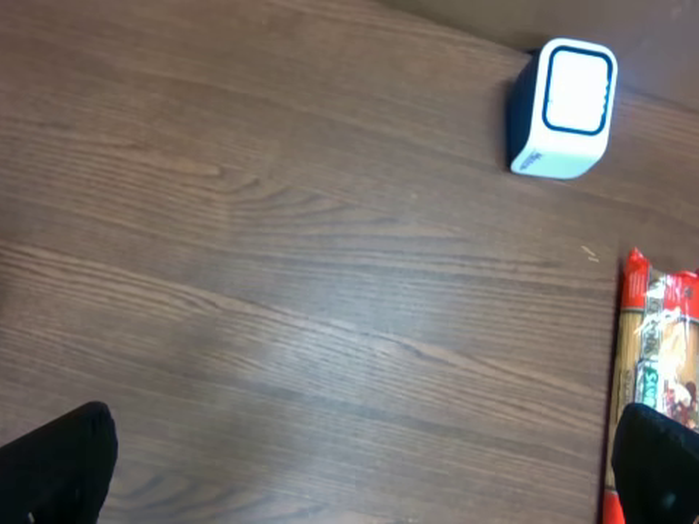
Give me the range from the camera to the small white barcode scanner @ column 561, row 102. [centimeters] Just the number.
47.8
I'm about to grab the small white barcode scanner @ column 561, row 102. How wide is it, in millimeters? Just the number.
107
